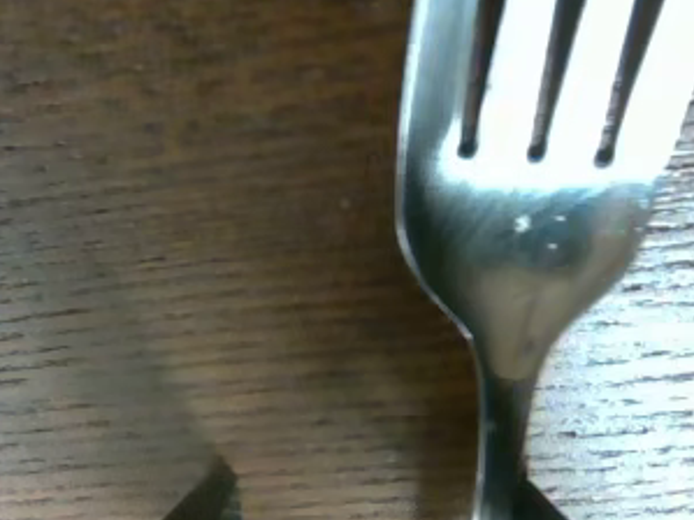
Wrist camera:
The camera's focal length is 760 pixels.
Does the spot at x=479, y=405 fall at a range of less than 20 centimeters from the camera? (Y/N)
Y

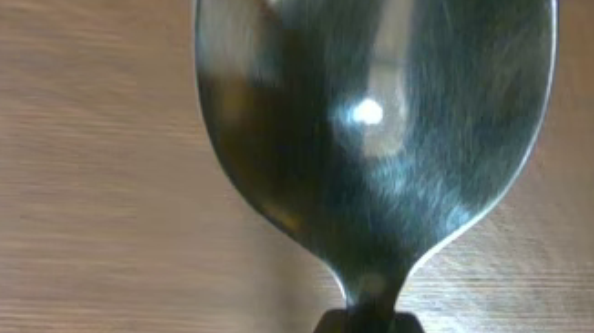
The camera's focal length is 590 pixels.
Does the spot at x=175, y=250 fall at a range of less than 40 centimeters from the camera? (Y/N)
Y

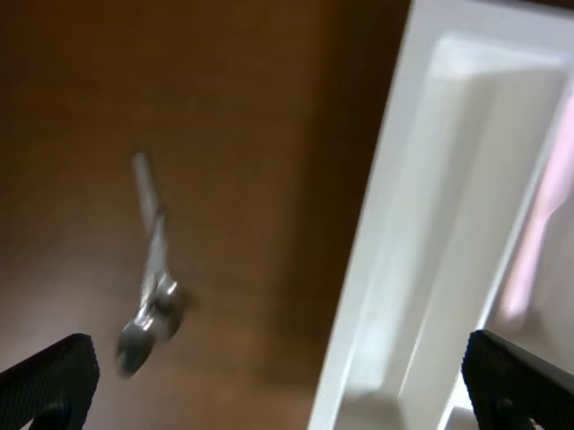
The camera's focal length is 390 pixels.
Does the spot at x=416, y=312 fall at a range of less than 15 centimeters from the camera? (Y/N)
N

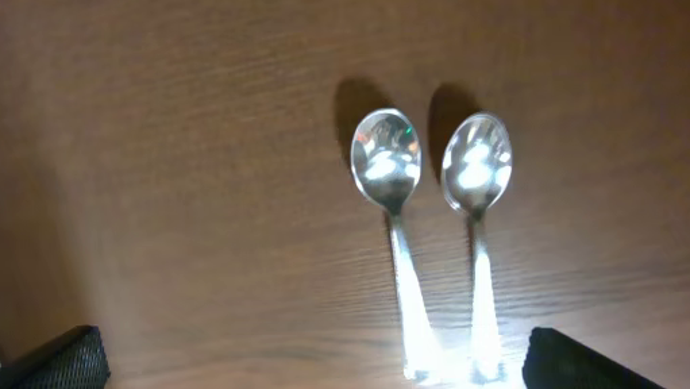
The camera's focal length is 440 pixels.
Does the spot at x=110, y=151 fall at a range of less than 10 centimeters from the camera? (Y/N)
N

